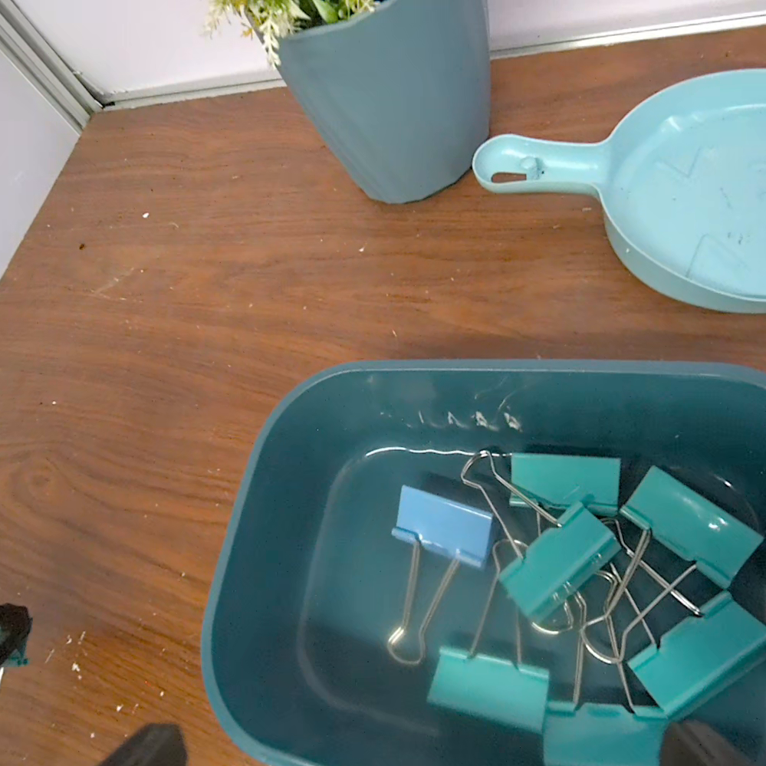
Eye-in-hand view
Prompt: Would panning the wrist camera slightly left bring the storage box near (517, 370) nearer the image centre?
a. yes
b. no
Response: b

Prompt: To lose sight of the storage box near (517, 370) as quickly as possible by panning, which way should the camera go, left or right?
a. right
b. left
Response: b

